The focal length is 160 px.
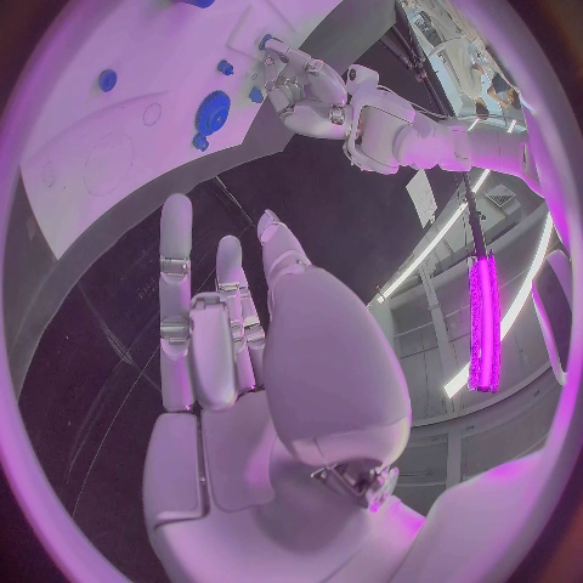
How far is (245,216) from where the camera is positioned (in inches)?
39.79

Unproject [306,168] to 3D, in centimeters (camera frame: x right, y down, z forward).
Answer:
(12.7, -59.9, 89.2)

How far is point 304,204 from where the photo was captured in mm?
981

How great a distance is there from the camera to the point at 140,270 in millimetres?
514

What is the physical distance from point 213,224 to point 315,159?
0.668 m

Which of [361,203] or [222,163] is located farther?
[361,203]

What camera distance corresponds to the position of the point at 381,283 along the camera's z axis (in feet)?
3.701

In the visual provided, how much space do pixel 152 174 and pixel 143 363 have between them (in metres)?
0.617

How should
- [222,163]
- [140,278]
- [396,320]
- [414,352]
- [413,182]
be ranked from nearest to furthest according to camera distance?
1. [222,163]
2. [140,278]
3. [413,182]
4. [414,352]
5. [396,320]

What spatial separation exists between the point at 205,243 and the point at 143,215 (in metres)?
0.606

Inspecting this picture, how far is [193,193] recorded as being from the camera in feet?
2.408

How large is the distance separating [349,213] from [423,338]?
104.40 inches

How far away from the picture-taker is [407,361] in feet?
7.865

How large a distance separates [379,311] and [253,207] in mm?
2313

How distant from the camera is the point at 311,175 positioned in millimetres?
909

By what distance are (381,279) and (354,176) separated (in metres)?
0.641

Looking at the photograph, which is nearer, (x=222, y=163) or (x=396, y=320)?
(x=222, y=163)

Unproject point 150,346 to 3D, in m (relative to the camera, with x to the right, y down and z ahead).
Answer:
(-0.553, 0.183, 0.517)

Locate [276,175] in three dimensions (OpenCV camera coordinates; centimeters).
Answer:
(-5.9, -57.1, 92.1)

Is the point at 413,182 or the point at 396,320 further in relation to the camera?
the point at 396,320

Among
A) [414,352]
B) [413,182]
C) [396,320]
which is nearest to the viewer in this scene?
[413,182]

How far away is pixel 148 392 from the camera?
45.8 cm

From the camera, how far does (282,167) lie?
0.897 metres
